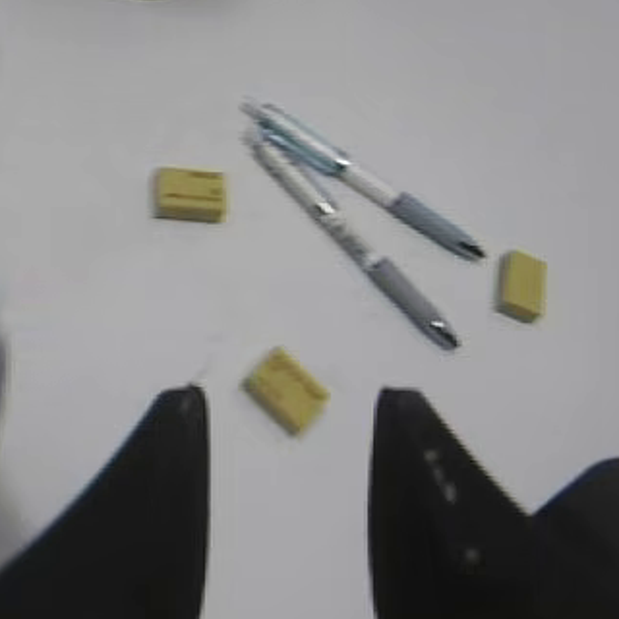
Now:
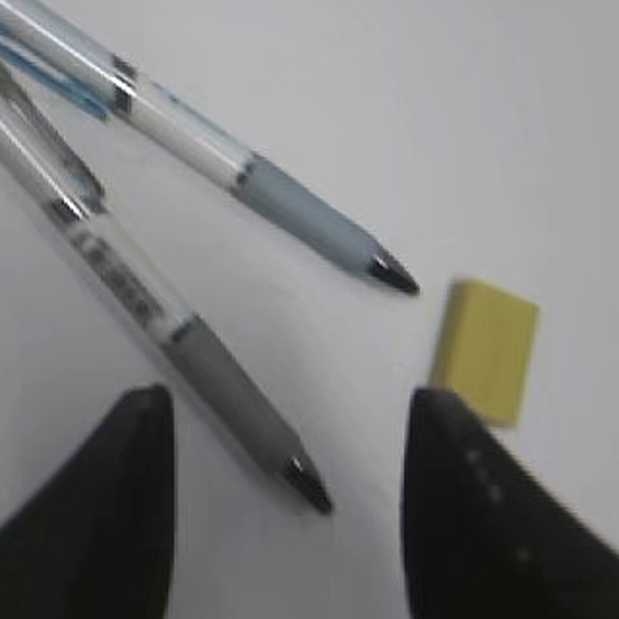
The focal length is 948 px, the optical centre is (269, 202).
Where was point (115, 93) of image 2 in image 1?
[336, 165]
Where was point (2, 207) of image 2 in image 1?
[293, 209]
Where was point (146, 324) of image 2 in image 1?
[360, 259]
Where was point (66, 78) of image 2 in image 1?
[314, 158]
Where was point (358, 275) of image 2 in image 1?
[455, 250]
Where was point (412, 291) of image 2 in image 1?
[482, 255]
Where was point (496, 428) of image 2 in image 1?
[531, 318]
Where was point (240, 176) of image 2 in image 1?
[396, 202]
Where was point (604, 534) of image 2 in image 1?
[600, 380]
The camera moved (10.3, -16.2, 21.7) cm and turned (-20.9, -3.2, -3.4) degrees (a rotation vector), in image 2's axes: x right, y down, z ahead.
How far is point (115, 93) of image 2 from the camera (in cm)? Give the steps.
In image 1: (336, 165)
Lens distortion: small
Without the rotation = (336, 165) rotated by (20.9, 3.2, 3.4) degrees = (411, -198)
Disparity in x = 411 − 115 = 296 px
Pixels from centre = 411 − 269 = 142 px
Depth = (focal length × move right − pixels from centre × move ahead) ÷ disparity = (948 × 10.3 − 142 × 21.7) ÷ 296 = (9764.4 − 3081.4) ÷ 296 = 6683 ÷ 296 = 22.6 cm
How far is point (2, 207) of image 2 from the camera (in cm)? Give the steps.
In image 1: (293, 209)
Lens distortion: small
Without the rotation = (293, 209) rotated by (20.9, 3.2, 3.4) degrees = (360, -149)
Disparity in x = 360 − 2 = 358 px
Pixels from centre = 360 − 269 = 91 px
Depth = (focal length × move right − pixels from centre × move ahead) ÷ disparity = (948 × 10.3 − 91 × 21.7) ÷ 358 = (9764.4 − 1974.7) ÷ 358 = 7789.7 ÷ 358 = 21.8 cm
